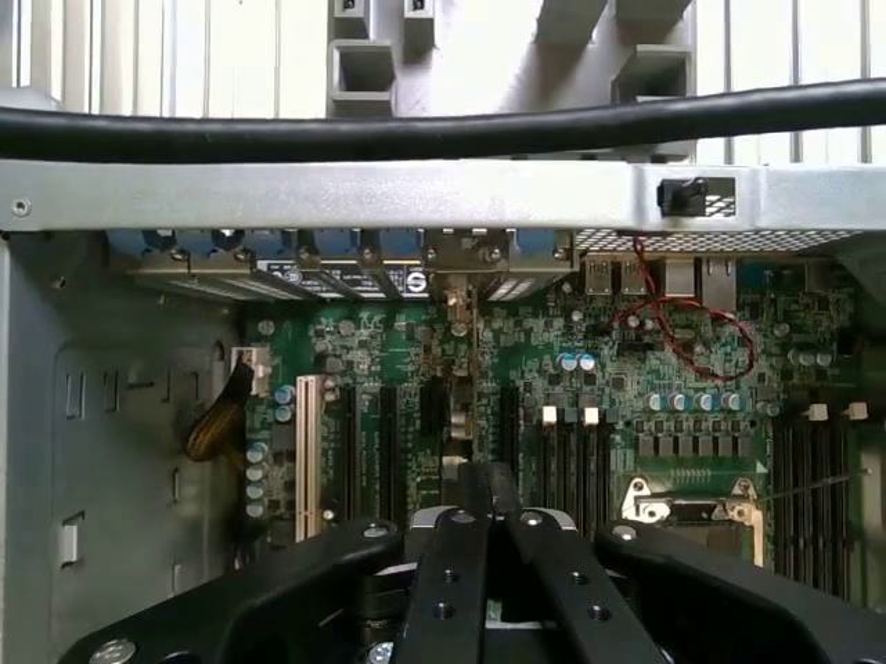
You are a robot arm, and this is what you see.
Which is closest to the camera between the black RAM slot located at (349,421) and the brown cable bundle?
the brown cable bundle
